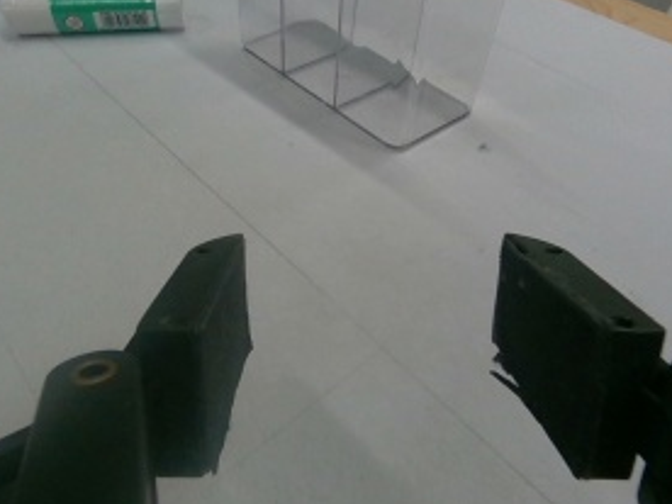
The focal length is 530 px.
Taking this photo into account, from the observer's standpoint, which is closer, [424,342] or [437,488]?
[437,488]

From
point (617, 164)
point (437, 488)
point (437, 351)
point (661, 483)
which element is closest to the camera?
point (661, 483)

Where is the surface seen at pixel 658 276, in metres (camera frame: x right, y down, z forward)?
(0.123, 0.009, 0.203)

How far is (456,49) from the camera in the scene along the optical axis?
0.223m

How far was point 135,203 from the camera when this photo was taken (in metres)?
0.213

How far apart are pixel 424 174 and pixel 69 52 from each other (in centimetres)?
20.9

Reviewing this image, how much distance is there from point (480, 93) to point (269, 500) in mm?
226

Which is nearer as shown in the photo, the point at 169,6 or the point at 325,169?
the point at 325,169

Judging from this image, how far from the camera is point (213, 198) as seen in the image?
0.711 ft

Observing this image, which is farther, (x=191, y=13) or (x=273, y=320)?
(x=191, y=13)

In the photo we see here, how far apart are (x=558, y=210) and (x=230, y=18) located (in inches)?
8.98

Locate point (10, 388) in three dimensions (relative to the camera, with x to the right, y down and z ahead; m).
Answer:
(-0.098, 0.041, 0.157)

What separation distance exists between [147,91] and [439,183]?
155 millimetres

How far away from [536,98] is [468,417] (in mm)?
190

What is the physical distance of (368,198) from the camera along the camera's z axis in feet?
0.728

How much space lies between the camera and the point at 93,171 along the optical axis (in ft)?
0.734

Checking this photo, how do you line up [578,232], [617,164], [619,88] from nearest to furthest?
[578,232] → [617,164] → [619,88]

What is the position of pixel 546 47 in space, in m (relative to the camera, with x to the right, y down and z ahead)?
(0.128, -0.124, 0.321)

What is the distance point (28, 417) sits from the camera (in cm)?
15.2

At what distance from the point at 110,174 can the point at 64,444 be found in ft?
0.623

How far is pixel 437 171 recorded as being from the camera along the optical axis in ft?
0.775

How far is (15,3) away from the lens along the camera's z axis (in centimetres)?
27.9

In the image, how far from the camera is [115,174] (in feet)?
0.734
